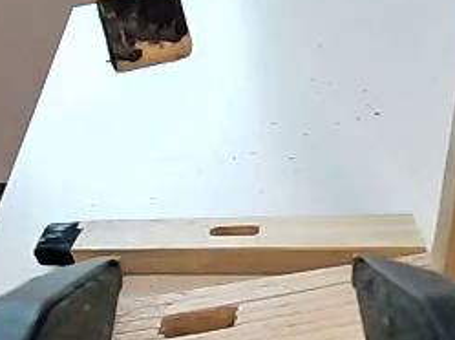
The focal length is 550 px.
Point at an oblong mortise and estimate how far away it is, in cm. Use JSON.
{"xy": [220, 317], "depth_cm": 27.7}
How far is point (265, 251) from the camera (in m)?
0.313
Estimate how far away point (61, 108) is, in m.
0.556
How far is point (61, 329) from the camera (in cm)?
7.5
